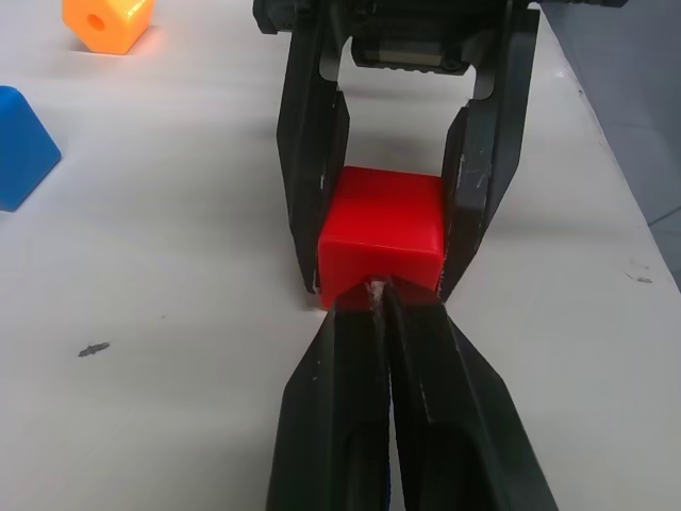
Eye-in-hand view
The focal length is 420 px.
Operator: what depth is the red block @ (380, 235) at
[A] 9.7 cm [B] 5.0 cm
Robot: A
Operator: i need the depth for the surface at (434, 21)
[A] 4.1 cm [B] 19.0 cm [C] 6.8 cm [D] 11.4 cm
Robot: D
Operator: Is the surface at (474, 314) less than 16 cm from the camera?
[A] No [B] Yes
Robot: B
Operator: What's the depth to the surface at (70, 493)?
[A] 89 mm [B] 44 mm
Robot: A
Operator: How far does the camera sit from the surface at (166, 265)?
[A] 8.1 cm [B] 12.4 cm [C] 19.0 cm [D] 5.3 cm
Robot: B
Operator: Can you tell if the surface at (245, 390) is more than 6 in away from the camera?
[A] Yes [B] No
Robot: B
